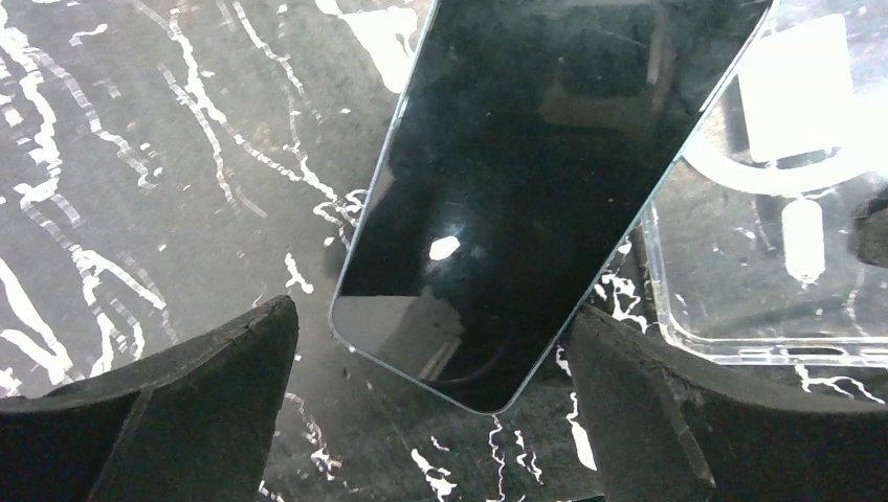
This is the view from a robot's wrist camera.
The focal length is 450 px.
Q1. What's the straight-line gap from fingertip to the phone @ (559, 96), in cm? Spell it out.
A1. Eight centimetres.

